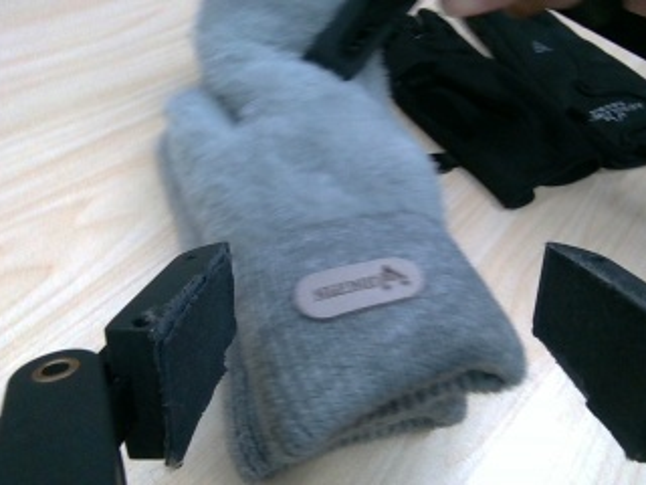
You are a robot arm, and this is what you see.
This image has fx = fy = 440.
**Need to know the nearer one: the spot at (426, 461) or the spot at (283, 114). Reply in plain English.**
Of the spot at (426, 461) and the spot at (283, 114), the shallower in depth is the spot at (426, 461).

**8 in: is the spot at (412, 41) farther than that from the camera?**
yep

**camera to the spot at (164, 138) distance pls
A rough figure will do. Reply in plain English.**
The z-distance from the camera to the spot at (164, 138) is 9 in.

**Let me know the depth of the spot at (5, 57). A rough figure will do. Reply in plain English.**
The depth of the spot at (5, 57) is 10 in.

